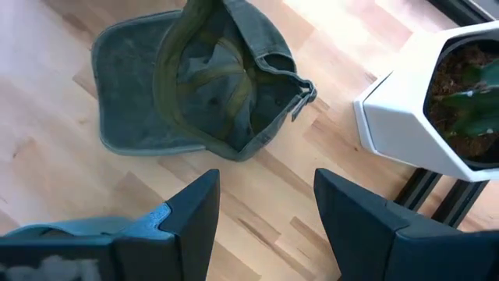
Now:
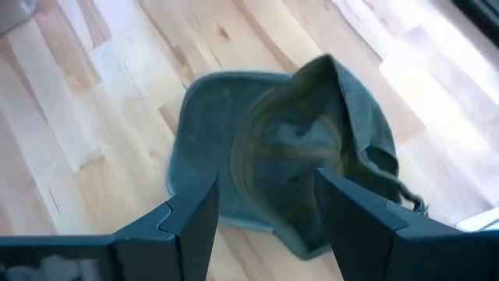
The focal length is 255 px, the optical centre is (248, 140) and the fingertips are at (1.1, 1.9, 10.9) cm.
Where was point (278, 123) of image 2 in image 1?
[188, 59]
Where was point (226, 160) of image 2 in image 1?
[151, 105]
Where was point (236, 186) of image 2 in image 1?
[167, 124]
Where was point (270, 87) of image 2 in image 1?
[167, 26]
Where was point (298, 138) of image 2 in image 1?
[205, 65]
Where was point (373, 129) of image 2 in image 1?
[266, 38]
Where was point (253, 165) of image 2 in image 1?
[177, 102]
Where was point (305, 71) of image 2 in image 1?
[193, 1]
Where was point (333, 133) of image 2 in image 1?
[232, 50]
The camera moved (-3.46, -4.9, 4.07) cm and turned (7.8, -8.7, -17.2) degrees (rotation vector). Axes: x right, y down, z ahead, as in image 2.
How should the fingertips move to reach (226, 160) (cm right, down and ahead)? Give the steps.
Match in image 1: (151, 105)
Lens distortion: small
Without the rotation = (151, 105) rotated by (-7.8, 8.7, 17.2) degrees = (202, 120)
Shift in y = 120 - 160 = -40 px
Pixels from centre = 120 - 140 = -20 px
Depth = (focal length × move down - pixels from centre × move ahead) / shift = (255 × (-4.9) - (-20) × 4.07) / (-40) = (-1249.5 - (-81.4)) / (-40) = -1168.1 / (-40) = 29.2 cm
Right of the camera = (x - centre x) × depth / focal length = (226 - 248) × 29.2 / 255 = -2.5 cm
Down from the camera = (y - centre y) × depth / focal length = (160 - 140) × 29.2 / 255 = 2.3 cm
Offset = (right, down, depth) - fingertips = (-2.5, 2.3, 29.2) - (1.1, 1.9, 10.9) = (-3.6, 0.4, 18.3) cm
If I closed now, would that point be between the fingertips? no
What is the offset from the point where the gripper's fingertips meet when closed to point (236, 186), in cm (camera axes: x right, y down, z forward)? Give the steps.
Match in image 1: (167, 124)
Lens distortion: small
Without the rotation = (167, 124) rotated by (-7.8, 8.7, 17.2) degrees = (211, 142)
Shift in y = 142 - 186 = -44 px
Pixels from centre = 142 - 140 = 2 px
Depth = (focal length × move down - pixels from centre × move ahead) / shift = (255 × (-4.9) - 2 × 4.07) / (-44) = (-1249.5 - 8.14) / (-44) = -1257.64 / (-44) = 28.6 cm
Right of the camera = (x - centre x) × depth / focal length = (236 - 248) × 28.6 / 255 = -1.3 cm
Down from the camera = (y - centre y) × depth / focal length = (186 - 140) × 28.6 / 255 = 5.2 cm
Offset = (right, down, depth) - fingertips = (-1.3, 5.2, 28.6) - (1.1, 1.9, 10.9) = (-2.4, 3.3, 17.7) cm
If I closed now, would that point be between the fingertips? no
